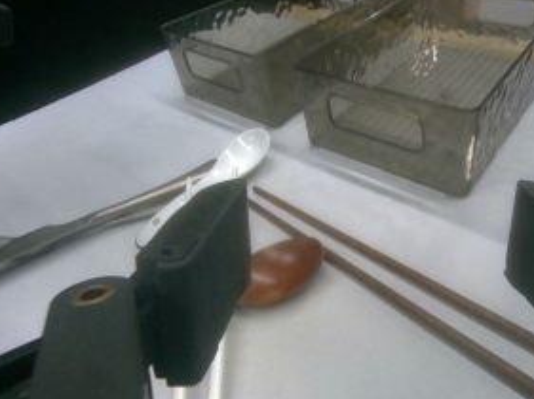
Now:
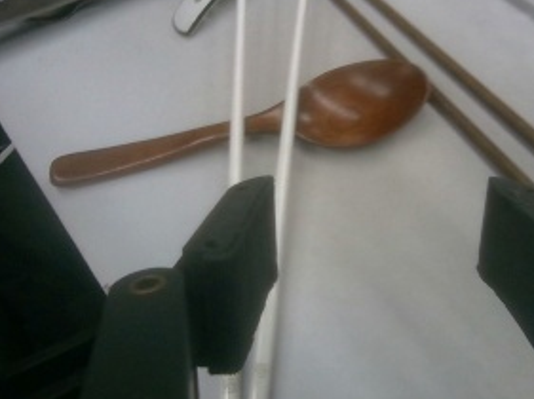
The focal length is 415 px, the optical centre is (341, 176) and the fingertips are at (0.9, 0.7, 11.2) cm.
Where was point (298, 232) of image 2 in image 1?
[236, 377]
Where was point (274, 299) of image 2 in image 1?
out of view
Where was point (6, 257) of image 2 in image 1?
out of view
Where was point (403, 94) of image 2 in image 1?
[305, 257]
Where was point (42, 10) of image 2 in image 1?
[30, 249]
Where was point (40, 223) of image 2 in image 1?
out of view
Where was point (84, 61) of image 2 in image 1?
[60, 282]
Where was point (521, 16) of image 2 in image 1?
[385, 198]
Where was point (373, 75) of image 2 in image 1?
[282, 249]
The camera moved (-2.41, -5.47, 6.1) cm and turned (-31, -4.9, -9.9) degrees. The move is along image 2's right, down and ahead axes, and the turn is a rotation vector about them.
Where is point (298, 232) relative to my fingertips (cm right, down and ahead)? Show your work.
Match in image 1: (236, 377)
Lens distortion: small
Without the rotation = (236, 377) rotated by (31, 4.9, 9.9) degrees = (270, 123)
Shift in y = 123 - 232 = -109 px
Pixels from centre = 123 - 176 = -53 px
Depth = (focal length · move down - pixels from centre · move ahead) / shift = (415 · (-5.47) - (-53) · 6.1) / (-109) = (-2270.05 - (-323.3)) / (-109) = -1946.75 / (-109) = 17.9 cm
Right of the camera = (x - centre x) · depth / focal length = (298 - 341) · 17.9 / 415 = -1.9 cm
Down from the camera = (y - centre y) · depth / focal length = (232 - 176) · 17.9 / 415 = 2.4 cm
From the fingertips = (right, down, depth) - fingertips = (-1.9, 2.4, 17.9) - (0.9, 0.7, 11.2) = (-2.8, 1.7, 6.7) cm
Between the fingers? no
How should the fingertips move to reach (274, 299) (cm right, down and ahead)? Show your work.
Match in image 1: out of view, so can't triangulate
Depth by eye ≈ 17.6 cm
Right of the camera = (x - centre x) · depth / focal length = (274 - 341) · 17.6 / 415 = -2.8 cm
Down from the camera = (y - centre y) · depth / focal length = (299 - 176) · 17.6 / 415 = 5.2 cm
From the fingertips = (right, down, depth) - fingertips = (-2.8, 5.2, 17.6) - (0.9, 0.7, 11.2) = (-3.7, 4.5, 6.4) cm
Between the fingers? no
